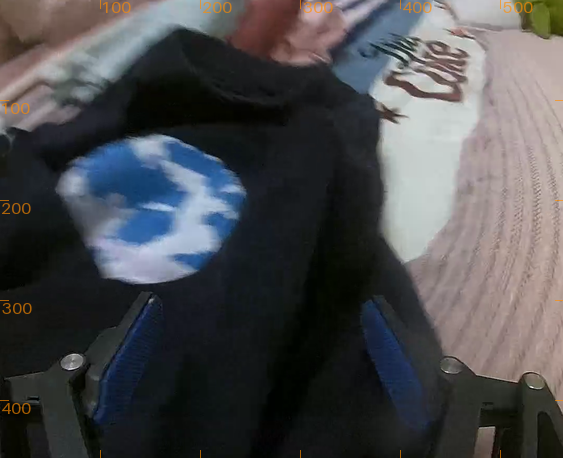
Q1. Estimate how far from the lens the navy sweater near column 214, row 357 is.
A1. 12.8 cm

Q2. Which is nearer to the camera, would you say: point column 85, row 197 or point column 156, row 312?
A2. point column 156, row 312

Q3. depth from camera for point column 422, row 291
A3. 16.3 cm

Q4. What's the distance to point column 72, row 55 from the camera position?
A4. 33.1 cm

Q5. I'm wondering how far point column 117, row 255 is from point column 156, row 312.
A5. 10.6 cm

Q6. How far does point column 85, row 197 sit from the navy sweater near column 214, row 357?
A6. 14.7 cm

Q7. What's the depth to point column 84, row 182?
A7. 19.3 cm

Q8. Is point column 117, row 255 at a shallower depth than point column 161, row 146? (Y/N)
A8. Y

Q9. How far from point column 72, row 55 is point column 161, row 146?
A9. 29.0 cm

